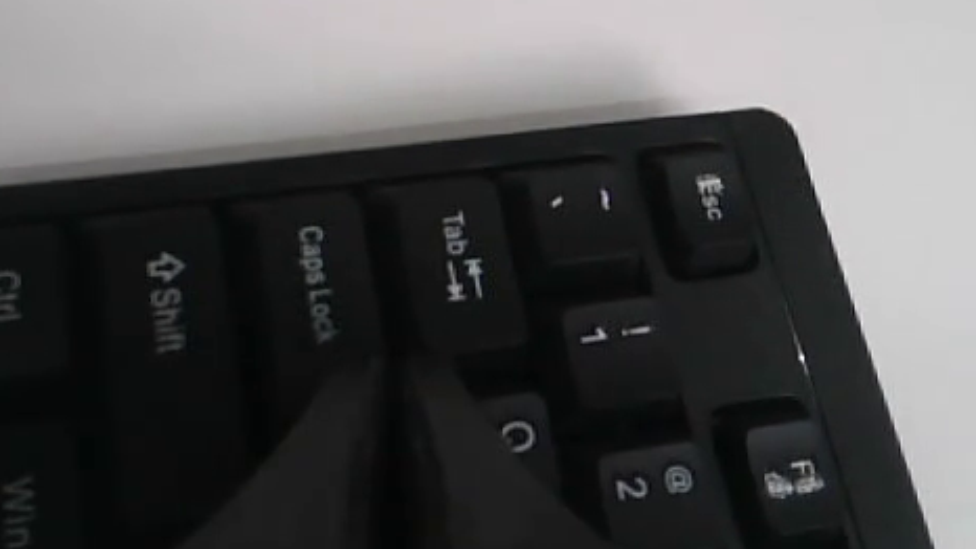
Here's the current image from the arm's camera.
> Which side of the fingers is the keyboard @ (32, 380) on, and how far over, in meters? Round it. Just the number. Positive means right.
-0.04
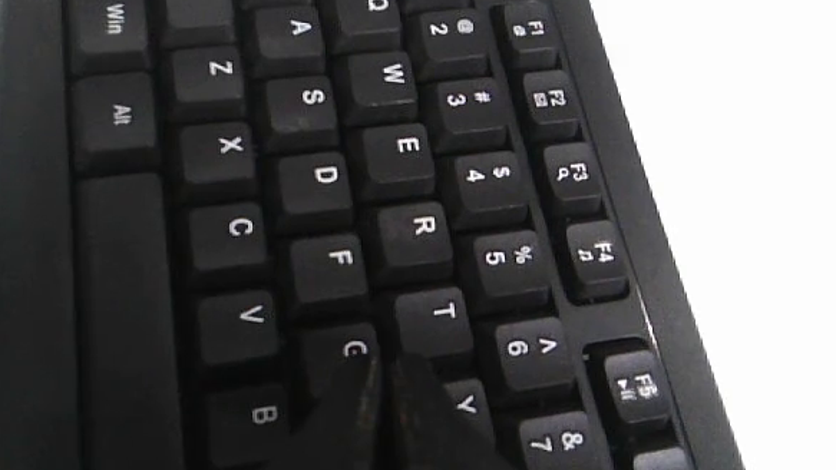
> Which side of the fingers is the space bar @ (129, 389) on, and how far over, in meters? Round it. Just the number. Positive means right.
-0.05
